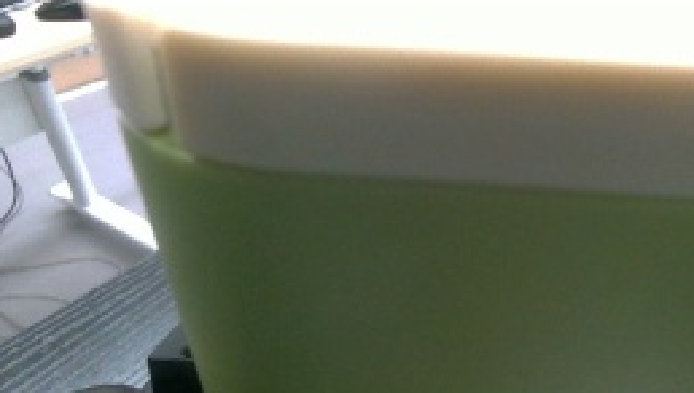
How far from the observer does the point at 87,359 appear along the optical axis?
1.491 ft

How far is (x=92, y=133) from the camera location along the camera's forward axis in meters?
2.158

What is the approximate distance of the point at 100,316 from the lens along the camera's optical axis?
491mm

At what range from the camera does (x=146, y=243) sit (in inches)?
62.98

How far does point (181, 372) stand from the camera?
82 millimetres

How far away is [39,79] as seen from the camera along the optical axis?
57.71 inches

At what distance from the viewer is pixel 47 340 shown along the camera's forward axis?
0.473 meters

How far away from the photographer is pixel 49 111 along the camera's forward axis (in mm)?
1508

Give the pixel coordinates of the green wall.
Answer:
(555,367)

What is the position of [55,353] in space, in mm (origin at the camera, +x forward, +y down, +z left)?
(461, 119, 217)
